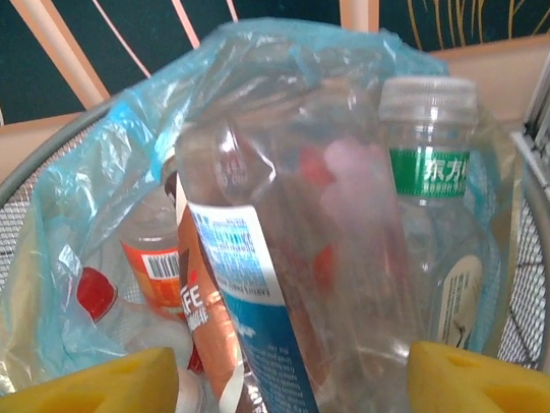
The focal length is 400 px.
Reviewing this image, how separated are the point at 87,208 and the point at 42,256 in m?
0.03

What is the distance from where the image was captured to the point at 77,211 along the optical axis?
0.676 ft

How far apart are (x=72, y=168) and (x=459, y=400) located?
8.17 inches

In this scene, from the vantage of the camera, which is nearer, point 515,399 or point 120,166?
point 515,399

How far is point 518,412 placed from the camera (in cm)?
6.8

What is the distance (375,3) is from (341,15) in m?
0.04

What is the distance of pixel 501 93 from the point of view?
21.12 inches

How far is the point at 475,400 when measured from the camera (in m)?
0.06

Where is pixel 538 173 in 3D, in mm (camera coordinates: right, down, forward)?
(336, -42, 504)

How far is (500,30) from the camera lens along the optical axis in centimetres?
46.9

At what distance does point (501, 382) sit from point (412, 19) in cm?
47.6

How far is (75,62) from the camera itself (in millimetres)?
498

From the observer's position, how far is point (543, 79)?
1.688ft

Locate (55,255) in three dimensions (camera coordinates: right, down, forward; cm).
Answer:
(-10.5, 2.4, 19.2)

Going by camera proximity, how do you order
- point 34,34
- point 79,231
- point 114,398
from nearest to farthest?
point 114,398 < point 79,231 < point 34,34

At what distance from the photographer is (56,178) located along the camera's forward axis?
20.9 cm

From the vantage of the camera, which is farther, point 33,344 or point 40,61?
point 40,61

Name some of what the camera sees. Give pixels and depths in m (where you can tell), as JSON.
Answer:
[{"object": "light-blue bag", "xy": [69, 244], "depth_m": 0.198}, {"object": "blue-and-white label", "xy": [282, 305]}, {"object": "green-banded bottle", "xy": [429, 172]}]
